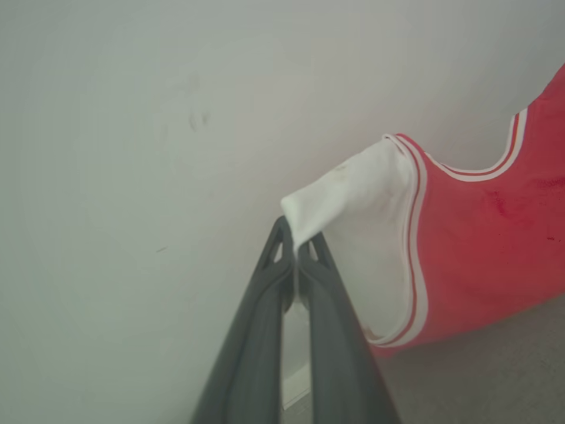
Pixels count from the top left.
**Quick one: depth of the point at (152, 100)?
A. 145 millimetres B. 255 millimetres C. 83 millimetres D. 47 millimetres**
B

**Quick one: depth of the point at (265, 182)?
A. 315 millimetres B. 201 millimetres**
A

**Quick one: depth of the point at (47, 97)?
A. 32 millimetres B. 237 millimetres C. 121 millimetres D. 62 millimetres**
B

**Quick one: depth of the point at (538, 73)?
A. 323 millimetres B. 575 millimetres**
A

